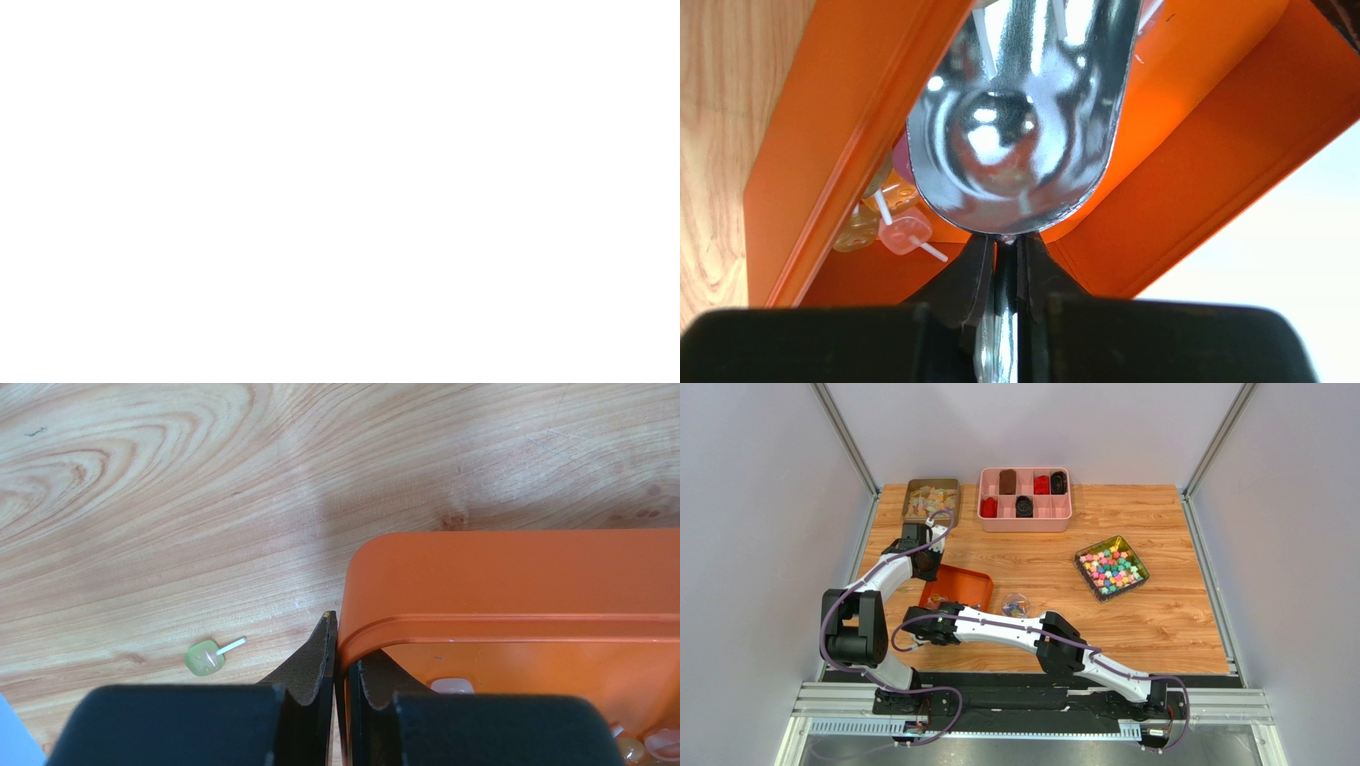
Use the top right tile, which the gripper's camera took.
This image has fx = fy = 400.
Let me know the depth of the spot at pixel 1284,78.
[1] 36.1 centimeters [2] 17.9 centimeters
2
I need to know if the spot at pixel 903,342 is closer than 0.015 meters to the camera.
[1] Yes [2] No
2
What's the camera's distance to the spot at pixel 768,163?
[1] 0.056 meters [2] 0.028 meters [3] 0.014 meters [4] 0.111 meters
4
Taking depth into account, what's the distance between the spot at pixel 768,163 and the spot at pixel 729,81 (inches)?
1.0 inches
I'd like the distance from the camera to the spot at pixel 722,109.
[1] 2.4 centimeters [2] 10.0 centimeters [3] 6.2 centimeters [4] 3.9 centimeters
2
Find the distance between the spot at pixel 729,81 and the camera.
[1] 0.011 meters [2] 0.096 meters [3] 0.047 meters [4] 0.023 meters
2
